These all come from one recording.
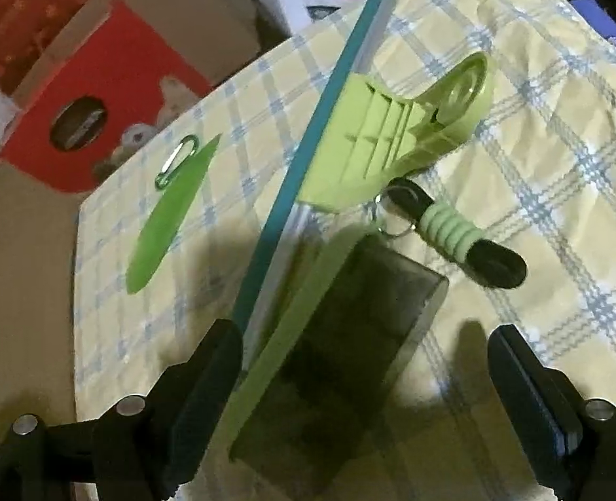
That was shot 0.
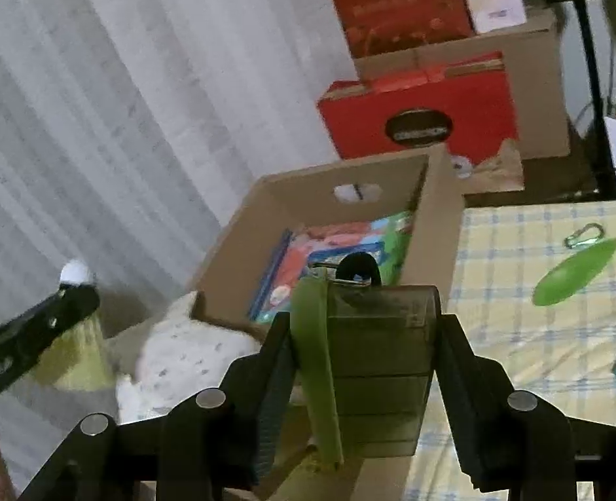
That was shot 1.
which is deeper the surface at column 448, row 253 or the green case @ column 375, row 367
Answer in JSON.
{"result": "surface at column 448, row 253"}
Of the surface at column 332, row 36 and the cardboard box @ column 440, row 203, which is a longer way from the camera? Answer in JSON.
{"result": "surface at column 332, row 36"}
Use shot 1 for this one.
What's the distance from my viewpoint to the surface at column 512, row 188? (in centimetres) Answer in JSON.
{"result_cm": 64.4}
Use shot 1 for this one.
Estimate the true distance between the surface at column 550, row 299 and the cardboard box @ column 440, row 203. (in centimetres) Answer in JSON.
{"result_cm": 13.1}
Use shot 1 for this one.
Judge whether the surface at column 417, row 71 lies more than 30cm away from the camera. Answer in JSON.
{"result": true}
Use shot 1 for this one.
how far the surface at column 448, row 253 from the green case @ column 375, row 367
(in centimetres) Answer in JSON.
{"result_cm": 26.3}
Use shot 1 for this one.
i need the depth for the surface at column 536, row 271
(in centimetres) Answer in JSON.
{"result_cm": 32.7}
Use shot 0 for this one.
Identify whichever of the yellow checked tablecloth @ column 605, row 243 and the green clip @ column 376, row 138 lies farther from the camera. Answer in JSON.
{"result": "green clip"}
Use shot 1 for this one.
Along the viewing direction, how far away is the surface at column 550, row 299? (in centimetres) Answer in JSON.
{"result_cm": 30.1}
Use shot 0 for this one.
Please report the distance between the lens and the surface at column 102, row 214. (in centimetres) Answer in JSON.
{"result_cm": 30.1}
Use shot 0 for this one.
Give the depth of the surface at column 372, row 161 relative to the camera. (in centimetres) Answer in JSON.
{"result_cm": 17.3}
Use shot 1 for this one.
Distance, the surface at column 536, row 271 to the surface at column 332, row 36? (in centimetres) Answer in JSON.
{"result_cm": 54.3}
